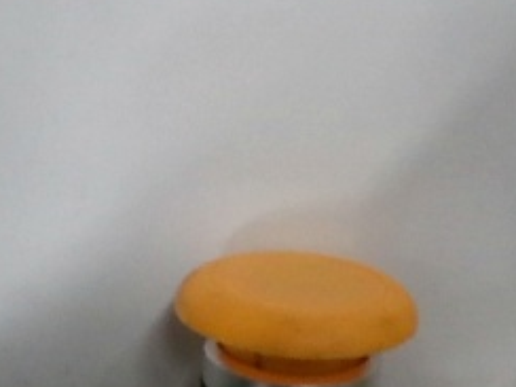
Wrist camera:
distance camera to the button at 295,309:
12.3 cm
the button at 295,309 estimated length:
3.9 cm
